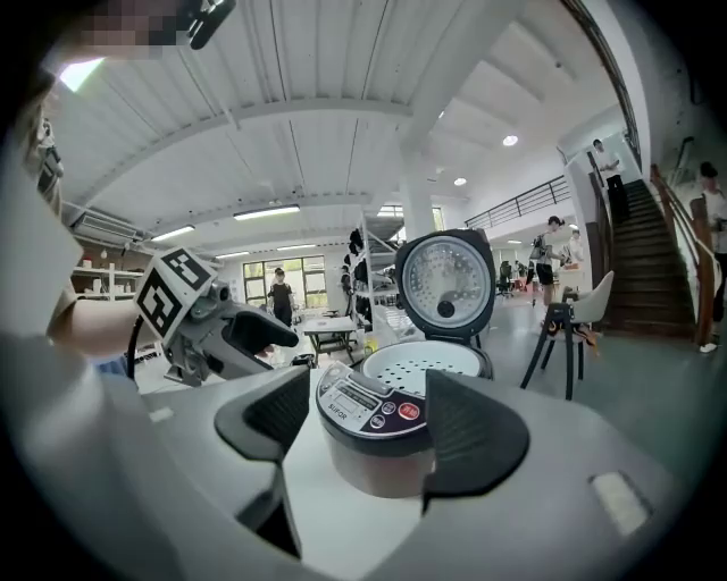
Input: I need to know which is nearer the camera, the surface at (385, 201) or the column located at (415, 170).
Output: The column located at (415, 170).
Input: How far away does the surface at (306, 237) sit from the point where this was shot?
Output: Approx. 14.7 feet.
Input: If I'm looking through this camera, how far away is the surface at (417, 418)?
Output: Approx. 0.5 feet.
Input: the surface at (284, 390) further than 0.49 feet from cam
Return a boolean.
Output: False
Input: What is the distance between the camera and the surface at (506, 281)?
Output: Approx. 14.0 feet.
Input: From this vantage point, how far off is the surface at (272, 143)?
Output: Approx. 4.9 feet.
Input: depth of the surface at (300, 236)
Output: Approx. 14.6 feet.
